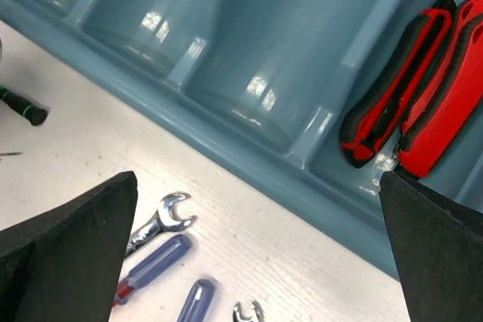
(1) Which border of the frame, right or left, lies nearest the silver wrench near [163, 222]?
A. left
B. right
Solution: A.
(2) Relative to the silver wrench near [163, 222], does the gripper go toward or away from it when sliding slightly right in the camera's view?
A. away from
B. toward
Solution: A.
